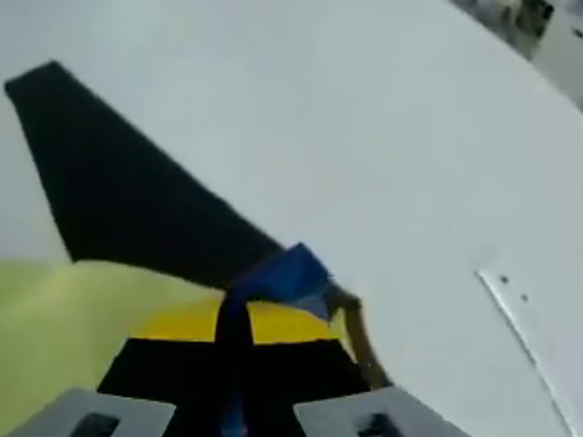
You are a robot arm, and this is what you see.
between the big white oval worktop near <260, 89> and the point at <461, 333> which is further from camera
Answer in a sentence.
That's the big white oval worktop near <260, 89>.
between the point at <358, 177> and the point at <141, 26> which is further from camera
Answer in a sentence.
That's the point at <141, 26>.
between the point at <56, 259> and the point at <162, 209> which is further from camera
Answer in a sentence.
That's the point at <162, 209>.
Estimate the true distance between the point at <450, 294> and the big white oval worktop near <260, 89>. Tell me briefly.
~335 mm
Compute the depth of the point at <139, 234> in camera coordinates. Tell me briefly.
About 314 mm from the camera.
Please tell me the depth of the point at <450, 294> as seen from the camera. Answer in a sentence.
That's 345 mm.
What distance separates the point at <461, 333> from the point at <162, 209>? Answer in a sentence.
It's about 299 mm.
